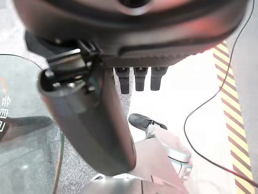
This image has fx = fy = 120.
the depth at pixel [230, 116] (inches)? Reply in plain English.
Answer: 24.4 in, roughly.
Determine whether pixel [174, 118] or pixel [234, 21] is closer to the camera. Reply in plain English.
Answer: The nearer one is pixel [234, 21].
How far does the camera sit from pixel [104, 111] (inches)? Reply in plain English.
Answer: That's 2.4 in.
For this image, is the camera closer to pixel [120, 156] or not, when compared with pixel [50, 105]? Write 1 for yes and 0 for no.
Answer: 0
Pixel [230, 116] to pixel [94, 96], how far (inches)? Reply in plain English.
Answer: Best guess: 30.7 in.
